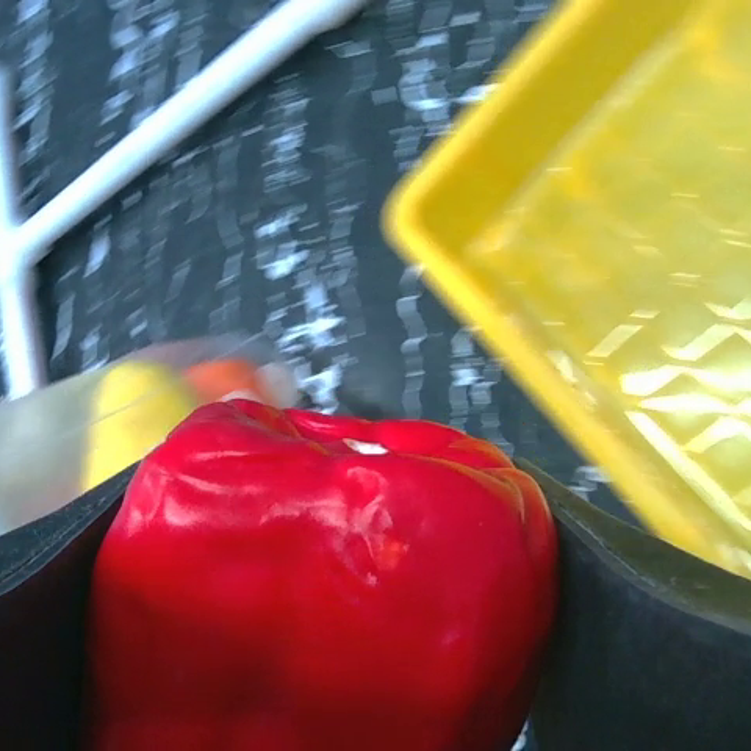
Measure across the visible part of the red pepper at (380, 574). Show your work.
True span ≈ 6.6 cm
Edge pixels: (96, 574), (556, 574)
Span in pixels = 556 - 96 = 460 px
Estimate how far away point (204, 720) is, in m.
0.089
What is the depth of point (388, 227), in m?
0.386
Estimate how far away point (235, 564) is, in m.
0.089
